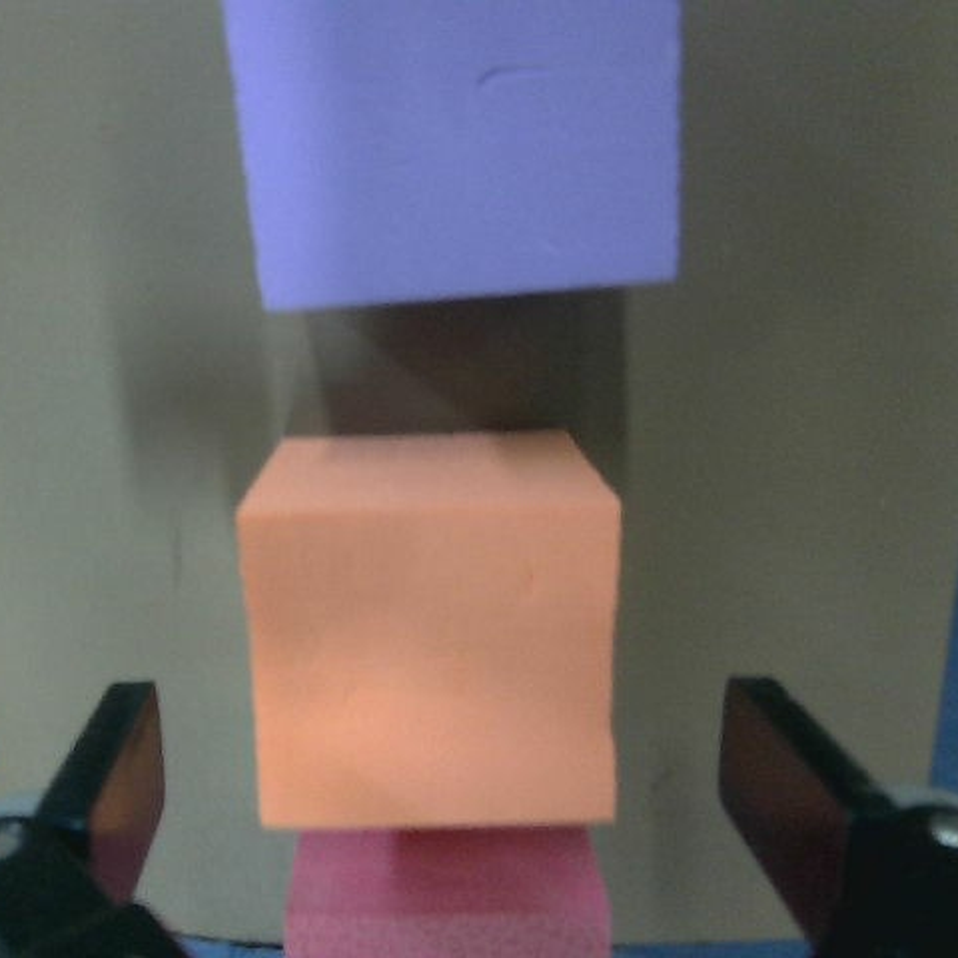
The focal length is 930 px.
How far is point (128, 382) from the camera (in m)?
0.199
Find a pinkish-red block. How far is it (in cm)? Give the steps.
Pixel: (452, 893)
Opposite edges: (290, 893), (605, 893)
Apparent span = 605 - 290 = 315 px
Actual span: about 6.0 cm
Distance from the camera = focal length * actual span / apparent span = 930 * 6.0 / 315 = 17.7 cm
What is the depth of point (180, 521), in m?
0.208
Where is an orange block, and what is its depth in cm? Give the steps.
Pixel: (430, 577)
Opposite edges: (252, 634), (612, 626)
Apparent span = sqrt((612 - 252)^2 + (634 - 626)^2) = 360 px
Actual span: about 5.8 cm
Distance from the camera = focal length * actual span / apparent span = 930 * 5.8 / 360 = 15.0 cm
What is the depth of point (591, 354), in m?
0.195
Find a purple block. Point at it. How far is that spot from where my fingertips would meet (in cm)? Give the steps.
Where the fingertips would meet: pixel (440, 702), depth: about 15.9 cm
Purple block: pixel (444, 148), depth: about 12.4 cm
Forward = object depth - fingertip depth = 12.4 - 15.9 = -3.5 cm
Right of the fingertips: about -0.2 cm
Down from the fingertips: about -8.2 cm
Straight-line distance = sqrt(forward^2 + right^2 + down^2) = sqrt((-3.5)^2 + (-0.2)^2 + (-8.2)^2) = 8.9 cm
